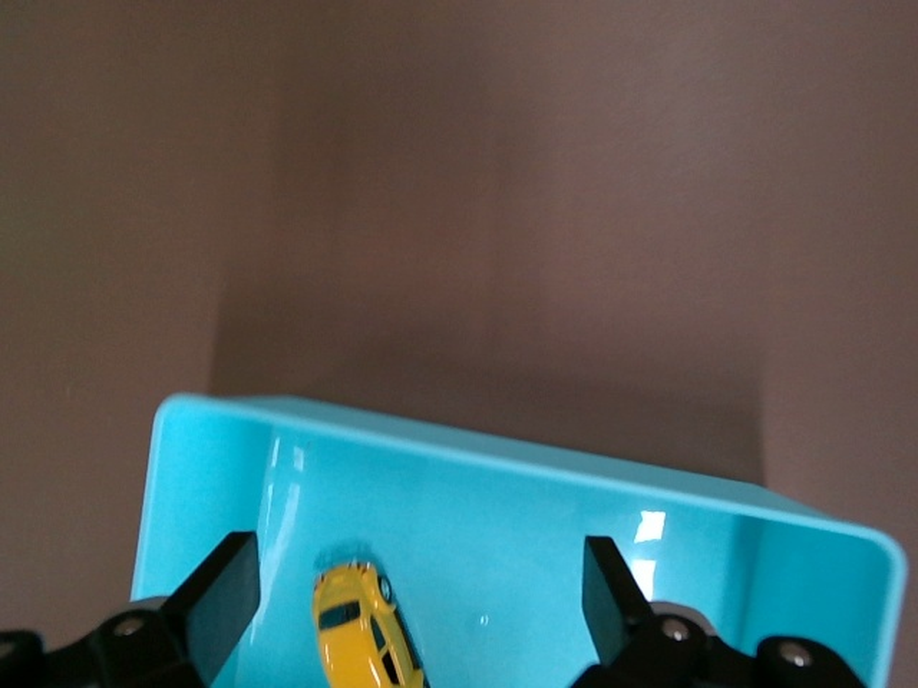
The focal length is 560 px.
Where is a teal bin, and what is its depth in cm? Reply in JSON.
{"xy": [474, 519], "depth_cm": 33.1}
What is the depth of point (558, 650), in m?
0.324
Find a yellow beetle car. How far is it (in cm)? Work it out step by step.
Pixel: (365, 645)
Endpoints: (318, 651), (401, 619)
Apparent size = √((401 − 318)² + (651 − 619)²) = 89 px
Physical size ≈ 4.9 cm
Depth = focal length × physical size / apparent size = 560 × 4.9 / 89 = 30.8 cm
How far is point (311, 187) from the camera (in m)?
0.346
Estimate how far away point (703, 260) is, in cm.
31.3
